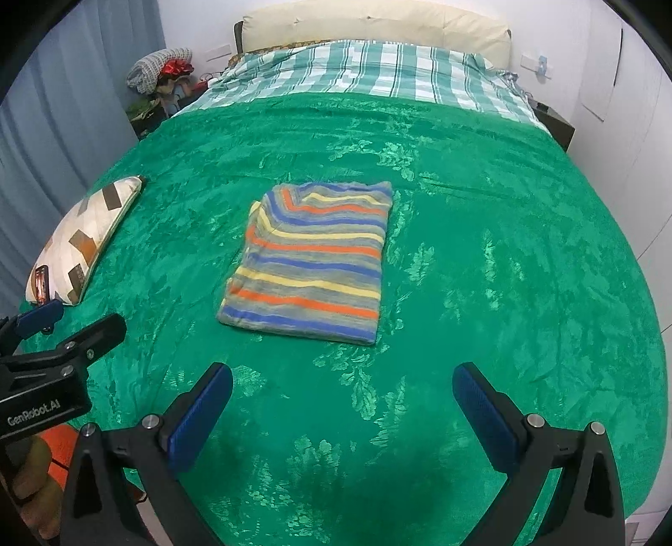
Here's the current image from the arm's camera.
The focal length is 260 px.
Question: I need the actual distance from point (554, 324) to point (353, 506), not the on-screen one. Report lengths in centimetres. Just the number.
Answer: 33.6

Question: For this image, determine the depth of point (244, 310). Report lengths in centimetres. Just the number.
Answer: 29.8

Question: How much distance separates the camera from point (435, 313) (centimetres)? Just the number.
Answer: 28.9

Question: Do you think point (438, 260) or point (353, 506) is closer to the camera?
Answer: point (353, 506)

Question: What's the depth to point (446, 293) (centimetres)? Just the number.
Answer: 30.3

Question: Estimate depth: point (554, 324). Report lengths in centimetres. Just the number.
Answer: 26.1

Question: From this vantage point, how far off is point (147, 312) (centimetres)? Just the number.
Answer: 31.3

